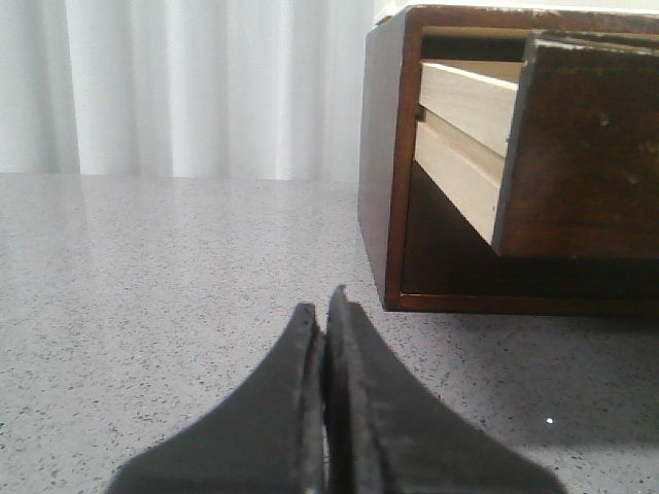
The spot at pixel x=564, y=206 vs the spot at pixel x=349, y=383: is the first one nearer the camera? No.
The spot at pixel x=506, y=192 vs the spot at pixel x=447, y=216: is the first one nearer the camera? Yes.
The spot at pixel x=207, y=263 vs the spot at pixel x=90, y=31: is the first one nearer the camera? Yes.
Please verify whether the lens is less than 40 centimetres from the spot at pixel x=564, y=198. Yes.
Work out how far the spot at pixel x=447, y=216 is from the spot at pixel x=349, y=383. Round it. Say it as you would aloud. Twenty-nine centimetres.
